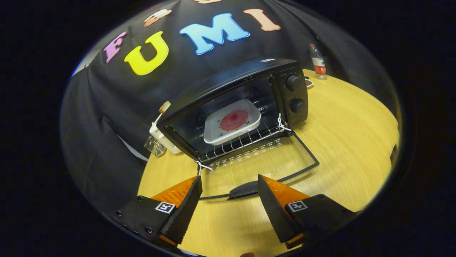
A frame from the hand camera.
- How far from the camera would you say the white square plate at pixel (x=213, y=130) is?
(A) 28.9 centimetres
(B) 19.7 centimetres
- (A)
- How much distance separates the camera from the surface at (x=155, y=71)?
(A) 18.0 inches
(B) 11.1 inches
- (A)
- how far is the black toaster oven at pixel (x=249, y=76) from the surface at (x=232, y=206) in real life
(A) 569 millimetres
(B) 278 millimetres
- (B)
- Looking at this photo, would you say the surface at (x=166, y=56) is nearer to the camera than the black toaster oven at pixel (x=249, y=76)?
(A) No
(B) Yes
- (A)
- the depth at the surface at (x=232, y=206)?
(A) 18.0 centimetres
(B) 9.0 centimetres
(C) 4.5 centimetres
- (A)
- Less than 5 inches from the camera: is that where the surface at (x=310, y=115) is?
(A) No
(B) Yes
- (A)
